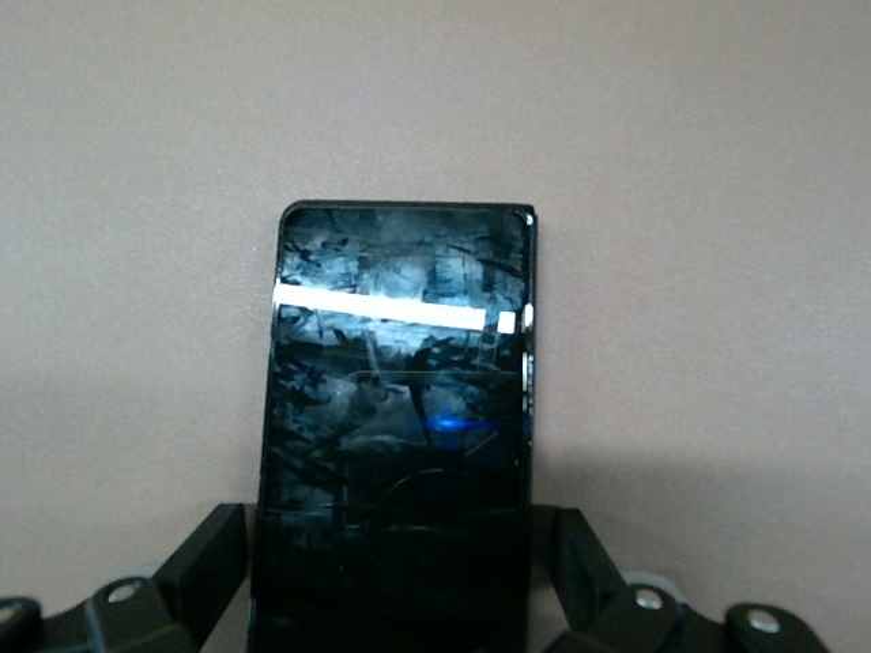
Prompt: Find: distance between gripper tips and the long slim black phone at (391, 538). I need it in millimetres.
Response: The gap between the jaw tips and the long slim black phone at (391, 538) is about 28 mm.

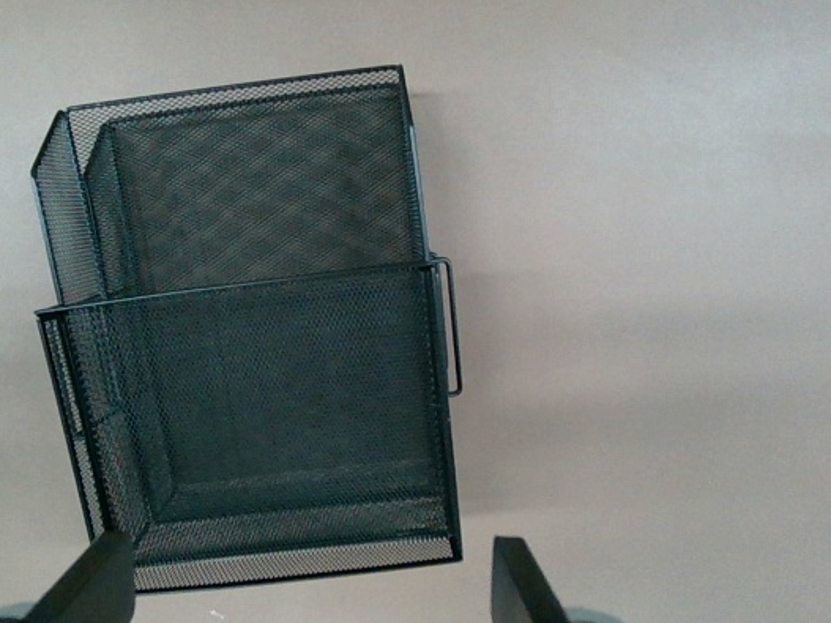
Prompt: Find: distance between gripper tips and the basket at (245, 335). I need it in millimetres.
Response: The gap between the jaw tips and the basket at (245, 335) is about 372 mm.

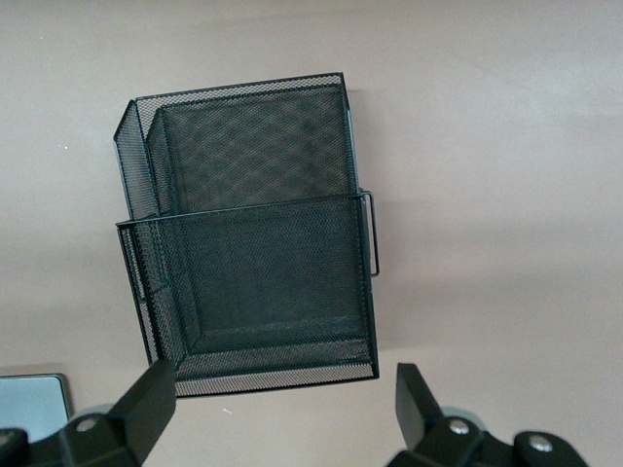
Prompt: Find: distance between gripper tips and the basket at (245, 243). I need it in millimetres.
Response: The gap between the jaw tips and the basket at (245, 243) is about 371 mm.

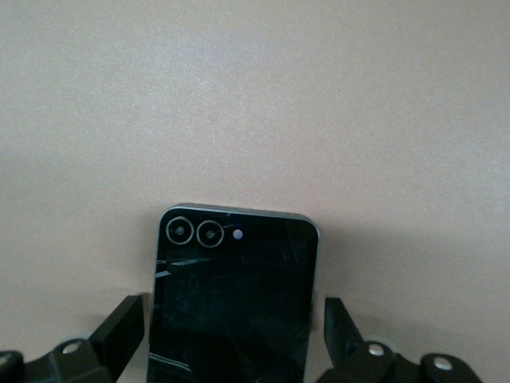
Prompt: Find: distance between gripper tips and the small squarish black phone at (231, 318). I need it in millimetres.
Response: The gap between the jaw tips and the small squarish black phone at (231, 318) is about 24 mm.

